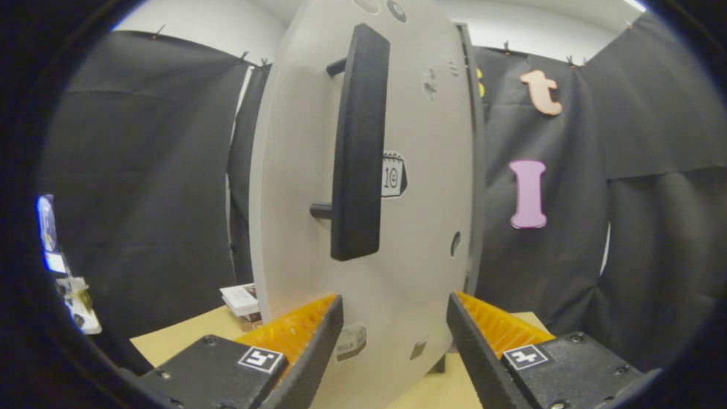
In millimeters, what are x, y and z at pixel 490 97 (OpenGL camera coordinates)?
(520, 527, -829)

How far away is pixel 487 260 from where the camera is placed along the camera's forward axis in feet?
2.776

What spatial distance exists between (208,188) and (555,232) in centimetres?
151.9

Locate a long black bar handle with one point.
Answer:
(360, 145)

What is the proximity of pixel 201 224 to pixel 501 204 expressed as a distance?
4.215ft

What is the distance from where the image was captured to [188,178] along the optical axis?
0.881 metres

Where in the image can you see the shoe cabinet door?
(403, 179)

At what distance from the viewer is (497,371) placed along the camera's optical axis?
0.192ft

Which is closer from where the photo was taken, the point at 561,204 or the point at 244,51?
the point at 561,204

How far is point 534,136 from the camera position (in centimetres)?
76.6

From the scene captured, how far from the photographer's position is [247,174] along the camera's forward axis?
103.7 cm

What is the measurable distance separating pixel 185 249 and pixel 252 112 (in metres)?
0.823

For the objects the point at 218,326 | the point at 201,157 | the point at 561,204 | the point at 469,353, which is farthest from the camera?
the point at 201,157

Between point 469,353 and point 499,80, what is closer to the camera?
point 469,353

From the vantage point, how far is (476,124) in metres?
0.361

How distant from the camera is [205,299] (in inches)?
35.10

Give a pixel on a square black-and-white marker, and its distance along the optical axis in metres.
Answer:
(260, 359), 0.067 metres

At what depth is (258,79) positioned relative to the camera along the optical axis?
3.627 feet

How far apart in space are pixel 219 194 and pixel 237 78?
730mm

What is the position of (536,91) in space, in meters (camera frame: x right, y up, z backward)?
(0.738, 0.583, -0.747)
